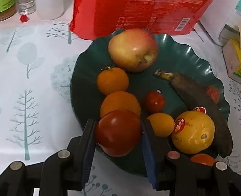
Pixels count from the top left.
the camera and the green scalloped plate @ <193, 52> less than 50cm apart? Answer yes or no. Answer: Yes.
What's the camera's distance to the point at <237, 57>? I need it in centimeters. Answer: 28.1cm.
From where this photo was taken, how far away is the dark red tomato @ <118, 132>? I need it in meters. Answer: 0.110m.
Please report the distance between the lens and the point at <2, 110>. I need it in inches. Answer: 7.0in.
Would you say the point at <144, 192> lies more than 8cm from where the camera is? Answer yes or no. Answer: Yes.
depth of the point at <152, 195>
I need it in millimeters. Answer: 166mm.
